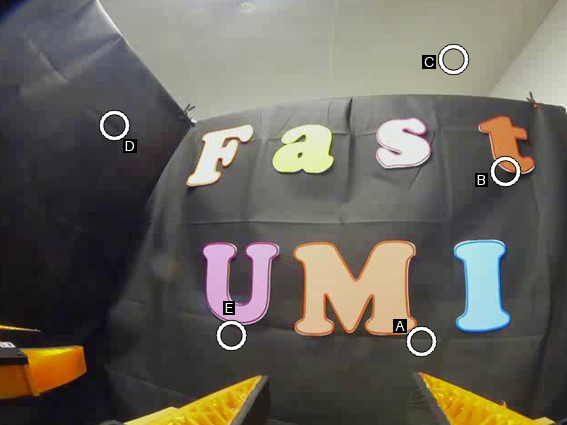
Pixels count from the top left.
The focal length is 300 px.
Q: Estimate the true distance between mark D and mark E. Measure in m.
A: 1.015 m
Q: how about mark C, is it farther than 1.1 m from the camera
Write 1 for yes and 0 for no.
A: 1
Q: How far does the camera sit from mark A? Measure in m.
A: 0.694 m
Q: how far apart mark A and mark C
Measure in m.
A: 2.379 m
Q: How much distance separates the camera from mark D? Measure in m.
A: 1.027 m
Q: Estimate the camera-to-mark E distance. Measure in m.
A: 0.894 m
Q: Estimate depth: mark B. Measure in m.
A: 0.829 m
